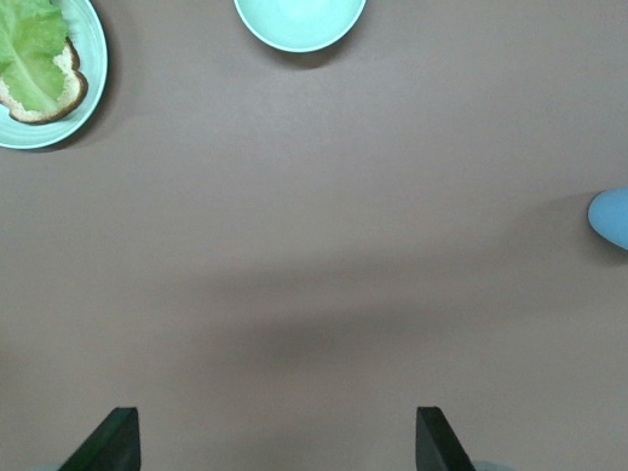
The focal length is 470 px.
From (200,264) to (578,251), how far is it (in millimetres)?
444

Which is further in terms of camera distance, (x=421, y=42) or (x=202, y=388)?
(x=202, y=388)

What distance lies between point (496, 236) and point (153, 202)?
1.311ft

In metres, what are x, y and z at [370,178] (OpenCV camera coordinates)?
(0.064, -0.064, 0.534)

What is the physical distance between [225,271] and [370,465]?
1.016 ft

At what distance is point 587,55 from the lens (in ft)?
1.683

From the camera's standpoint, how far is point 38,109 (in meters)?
0.492

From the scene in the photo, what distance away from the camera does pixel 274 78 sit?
51.6cm

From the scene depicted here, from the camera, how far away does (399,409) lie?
0.581 meters

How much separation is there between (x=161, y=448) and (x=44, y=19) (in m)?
0.514

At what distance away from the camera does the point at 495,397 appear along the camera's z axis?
0.579 m

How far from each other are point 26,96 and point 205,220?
0.225 metres

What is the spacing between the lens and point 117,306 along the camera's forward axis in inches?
21.99

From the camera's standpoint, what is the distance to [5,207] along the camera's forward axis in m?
0.539

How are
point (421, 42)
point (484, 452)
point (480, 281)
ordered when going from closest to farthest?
1. point (421, 42)
2. point (480, 281)
3. point (484, 452)

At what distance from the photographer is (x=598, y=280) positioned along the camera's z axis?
21.84 inches

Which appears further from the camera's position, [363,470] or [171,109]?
[363,470]

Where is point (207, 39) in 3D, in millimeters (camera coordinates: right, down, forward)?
(-116, -213, 509)

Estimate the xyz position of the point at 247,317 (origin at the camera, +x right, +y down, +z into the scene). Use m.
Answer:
(-0.080, 0.099, 0.561)

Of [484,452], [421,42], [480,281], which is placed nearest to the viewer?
[421,42]

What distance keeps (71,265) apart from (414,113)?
43.5 cm

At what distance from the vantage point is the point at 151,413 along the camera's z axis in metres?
0.582
